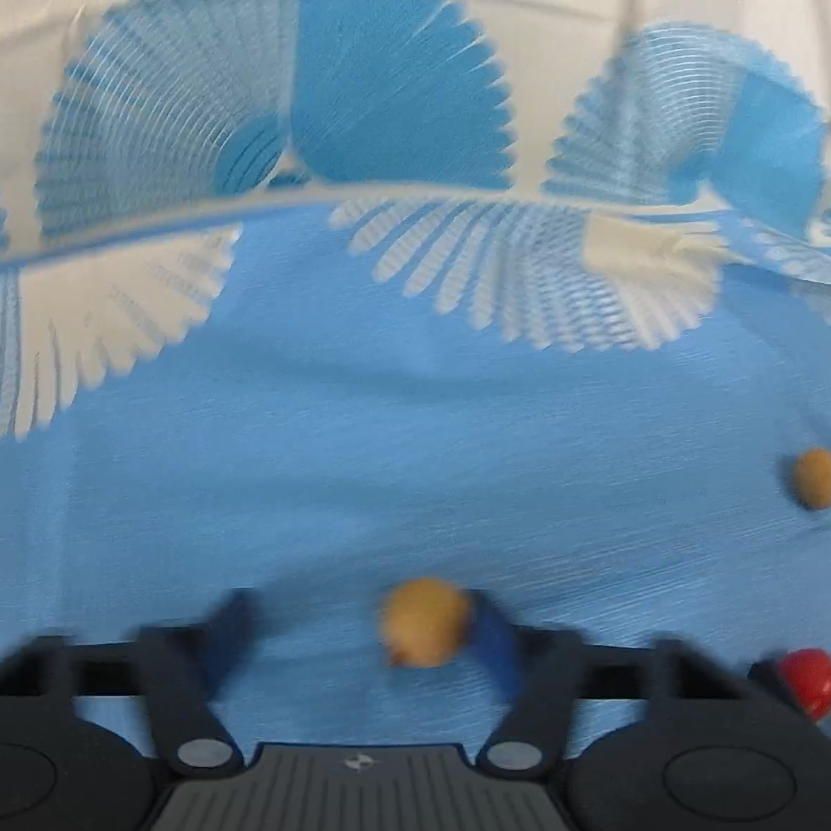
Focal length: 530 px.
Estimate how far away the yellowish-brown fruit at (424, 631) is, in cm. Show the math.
Real size ~ 2.5 cm
Edge pixels: (421, 667), (430, 577)
Size in the image = sqrt((430 - 421)**2 + (667 - 577)**2) = 90 px
Depth = focal length * real size / size in the image = 530 * 2.5 / 90 = 14.7 cm
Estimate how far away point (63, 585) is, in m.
0.160
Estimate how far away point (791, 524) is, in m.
0.168
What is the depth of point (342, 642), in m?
0.153
